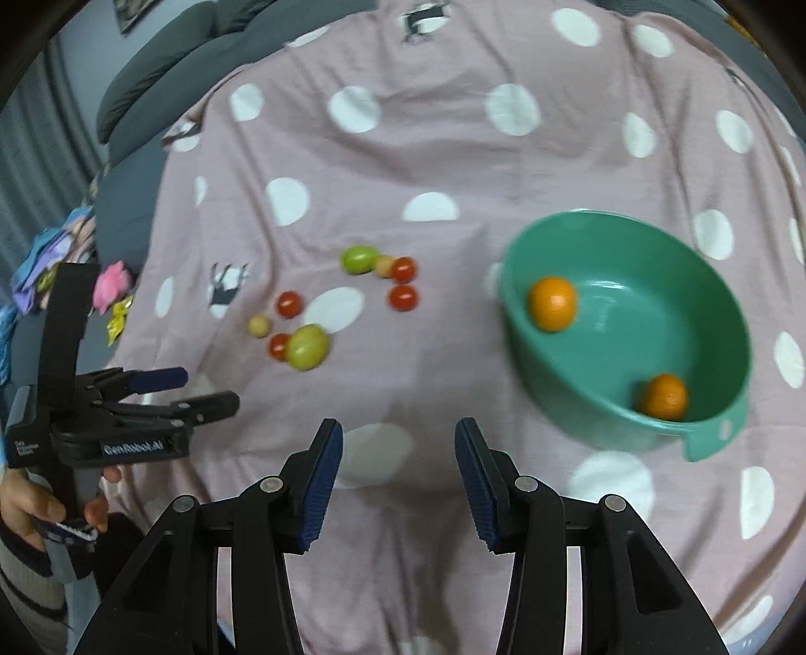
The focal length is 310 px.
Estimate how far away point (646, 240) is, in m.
0.21
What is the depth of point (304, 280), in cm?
37.8
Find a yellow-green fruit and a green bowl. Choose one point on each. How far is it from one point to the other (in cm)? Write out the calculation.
Yellow-green fruit: at (309, 344), depth: about 27.0 cm
Green bowl: at (656, 310), depth: about 22.3 cm
Difference in the image plane: about 33.0 cm
Depth difference = 27.0 - 22.3 = 4.7 cm
Straight-line distance = sqrt(difference in the image plane^2 + depth difference^2) = sqrt(33.0^2 + 4.7^2) = 33.3 cm
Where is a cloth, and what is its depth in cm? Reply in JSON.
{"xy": [426, 148], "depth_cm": 33.5}
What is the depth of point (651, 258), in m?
0.21
